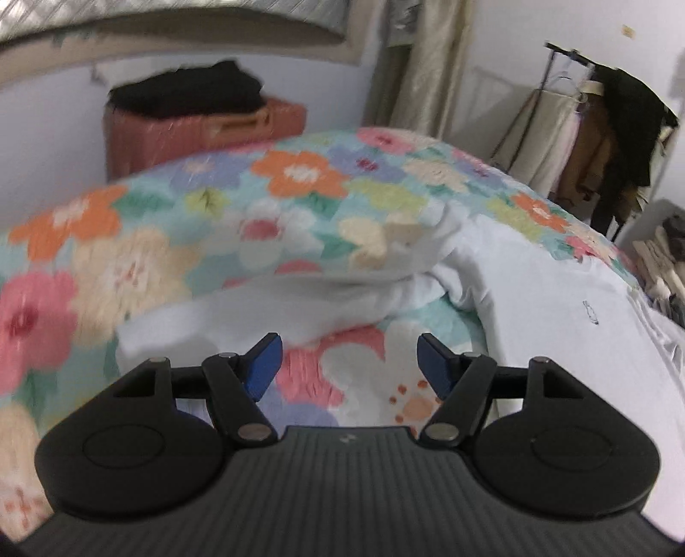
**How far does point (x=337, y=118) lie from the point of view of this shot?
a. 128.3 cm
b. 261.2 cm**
a. 128.3 cm

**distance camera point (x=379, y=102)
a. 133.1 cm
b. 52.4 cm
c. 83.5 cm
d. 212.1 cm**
a. 133.1 cm

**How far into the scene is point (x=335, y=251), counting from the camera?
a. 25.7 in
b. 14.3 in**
b. 14.3 in

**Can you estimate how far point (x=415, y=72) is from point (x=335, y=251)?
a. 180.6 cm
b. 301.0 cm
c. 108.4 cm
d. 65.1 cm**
c. 108.4 cm

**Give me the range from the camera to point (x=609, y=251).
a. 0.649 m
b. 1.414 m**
a. 0.649 m

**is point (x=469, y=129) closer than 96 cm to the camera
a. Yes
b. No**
b. No

